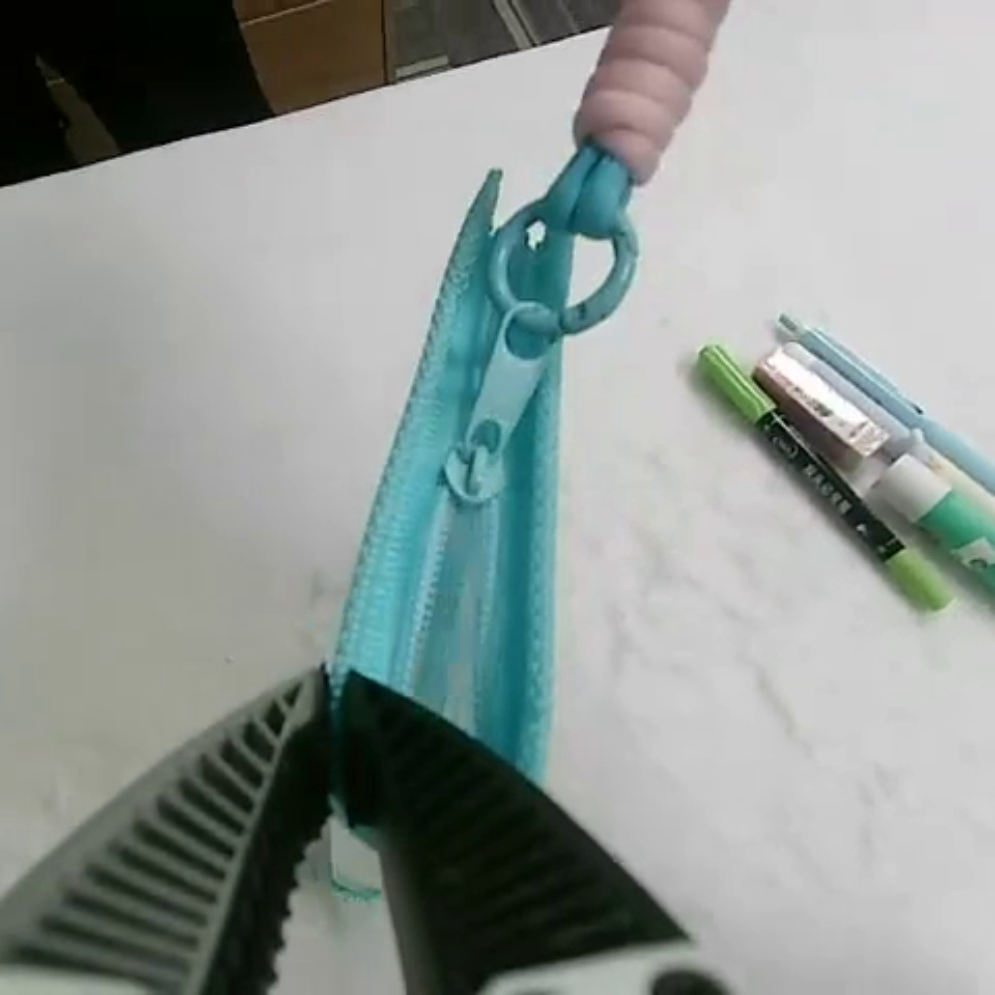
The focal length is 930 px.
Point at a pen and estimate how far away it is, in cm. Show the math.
Location: (908, 569)
Opposite edges: (701, 352), (942, 606)
Span in the image = √((942 - 701)² + (606 - 352)²) = 350 px
Real span ≈ 13.0 cm
Depth = focal length · real span / span in the image = 930 · 13.0 / 350 = 34.5 cm
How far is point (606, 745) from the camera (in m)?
0.339
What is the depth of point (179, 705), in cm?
36.2
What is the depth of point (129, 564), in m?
0.387
